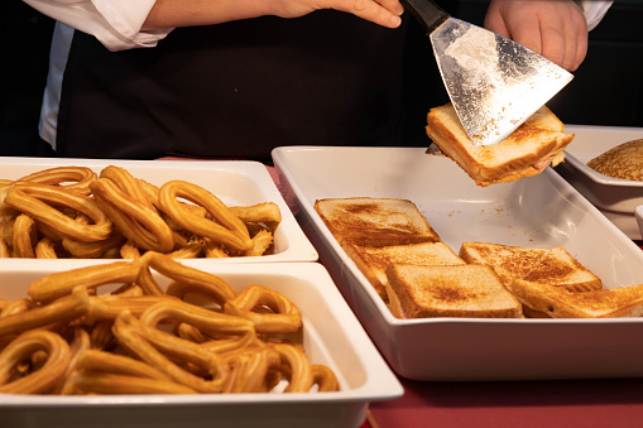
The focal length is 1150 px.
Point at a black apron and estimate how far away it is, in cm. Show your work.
Position in the image: (239, 91)
Opposite edges: (62, 106), (423, 76)
Apparent size = sqrt((423 - 62)^2 + (106 - 76)^2) = 362 px
True size: about 40.9 cm
Depth = focal length * true size / apparent size = 1150 * 40.9 / 362 = 129.9 cm
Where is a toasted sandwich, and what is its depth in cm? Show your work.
Position in the image: (504, 153)
Opposite edges: (433, 142), (564, 153)
Apparent size = sqrt((564 - 433)^2 + (153 - 142)^2) = 131 px
True size: about 12.4 cm
Depth = focal length * true size / apparent size = 1150 * 12.4 / 131 = 108.9 cm
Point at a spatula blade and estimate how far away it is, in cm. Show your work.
Position in the image: (493, 80)
Opposite edges: (430, 34), (536, 110)
Apparent size = sqrt((536 - 430)^2 + (110 - 34)^2) = 130 px
True size: about 12.3 cm
Depth = focal length * true size / apparent size = 1150 * 12.3 / 130 = 108.8 cm
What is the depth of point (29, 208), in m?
0.919
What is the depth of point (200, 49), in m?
1.266
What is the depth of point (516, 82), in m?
1.075
